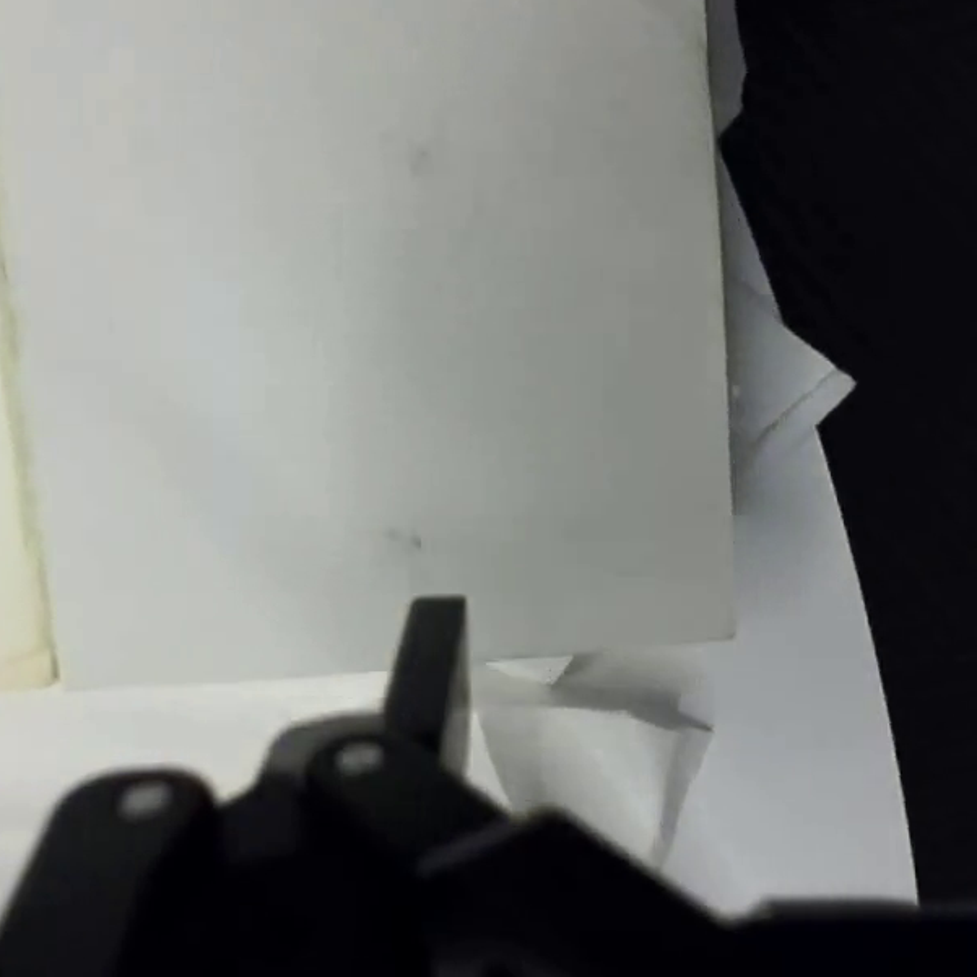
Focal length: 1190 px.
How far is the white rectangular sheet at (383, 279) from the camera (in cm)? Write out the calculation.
Physical size ≈ 18.4 cm
Edge pixels: (13, 304), (719, 258)
Size in the image = √((719 - 13)² + (304 - 258)²) = 707 px
Distance = focal length · physical size / size in the image = 1190 · 18.4 / 707 = 31.0 cm
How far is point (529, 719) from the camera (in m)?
0.370
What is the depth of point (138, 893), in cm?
9.5
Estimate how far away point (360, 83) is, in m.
0.305
